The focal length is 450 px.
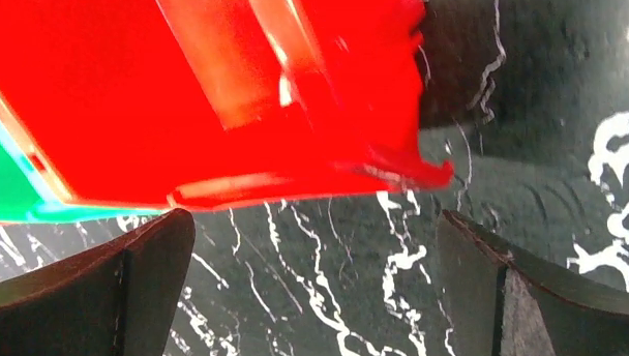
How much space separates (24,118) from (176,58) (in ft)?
0.221

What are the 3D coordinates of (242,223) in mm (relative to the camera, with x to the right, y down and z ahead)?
(-40, 25, 257)

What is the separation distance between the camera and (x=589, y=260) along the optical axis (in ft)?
0.568

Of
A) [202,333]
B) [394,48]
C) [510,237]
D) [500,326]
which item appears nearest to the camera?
[500,326]

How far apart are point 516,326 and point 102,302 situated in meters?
0.082

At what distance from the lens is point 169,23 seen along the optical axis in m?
0.193

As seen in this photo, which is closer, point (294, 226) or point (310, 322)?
point (294, 226)

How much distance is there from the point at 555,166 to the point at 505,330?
0.090 m

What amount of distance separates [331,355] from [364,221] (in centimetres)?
12.7

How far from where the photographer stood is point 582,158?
0.152 metres

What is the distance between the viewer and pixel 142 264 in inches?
4.38

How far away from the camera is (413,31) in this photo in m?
0.149

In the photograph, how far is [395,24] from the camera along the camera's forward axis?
136 mm

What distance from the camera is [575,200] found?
16.2cm

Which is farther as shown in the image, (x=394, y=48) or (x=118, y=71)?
(x=118, y=71)

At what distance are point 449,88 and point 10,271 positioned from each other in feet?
1.628

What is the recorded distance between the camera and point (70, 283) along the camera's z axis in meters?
0.085

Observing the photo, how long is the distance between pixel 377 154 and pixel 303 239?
0.428ft

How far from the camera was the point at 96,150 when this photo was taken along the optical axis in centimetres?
16.4

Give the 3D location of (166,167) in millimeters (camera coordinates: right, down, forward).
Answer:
(-61, -5, 187)

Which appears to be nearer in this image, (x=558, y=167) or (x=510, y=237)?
(x=558, y=167)

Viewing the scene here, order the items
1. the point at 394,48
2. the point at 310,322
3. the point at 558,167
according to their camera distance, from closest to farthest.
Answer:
the point at 394,48, the point at 558,167, the point at 310,322

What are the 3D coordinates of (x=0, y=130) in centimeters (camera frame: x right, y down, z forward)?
(-10.5, -1.6, 15.3)
